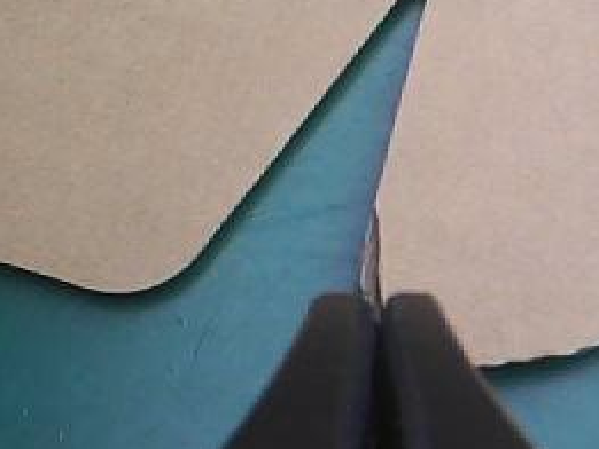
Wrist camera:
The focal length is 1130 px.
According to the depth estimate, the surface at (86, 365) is 23.8 cm from the camera.
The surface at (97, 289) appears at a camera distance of 24.2 cm.
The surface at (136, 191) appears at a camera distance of 24.9 cm.
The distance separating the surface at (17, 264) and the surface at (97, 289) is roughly 1.8 cm.
